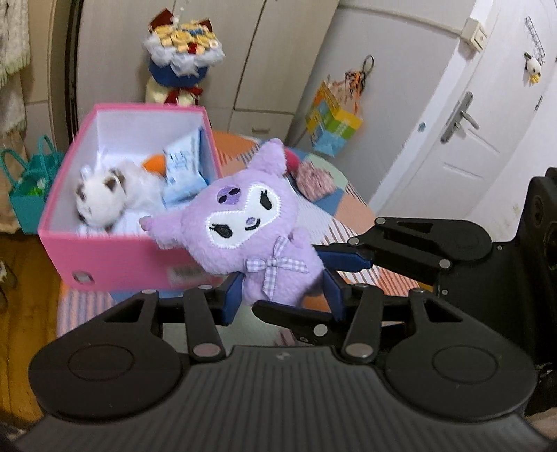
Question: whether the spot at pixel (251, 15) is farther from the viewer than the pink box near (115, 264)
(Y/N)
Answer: Y.

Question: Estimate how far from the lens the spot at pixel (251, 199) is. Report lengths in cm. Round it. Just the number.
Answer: 17

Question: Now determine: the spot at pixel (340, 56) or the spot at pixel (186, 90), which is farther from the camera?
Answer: spot at pixel (340, 56)

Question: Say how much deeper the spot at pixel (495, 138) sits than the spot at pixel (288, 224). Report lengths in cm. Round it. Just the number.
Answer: 71

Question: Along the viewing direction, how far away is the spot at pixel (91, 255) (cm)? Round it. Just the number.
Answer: 19

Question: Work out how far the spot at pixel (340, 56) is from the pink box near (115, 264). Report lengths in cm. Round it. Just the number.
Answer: 116

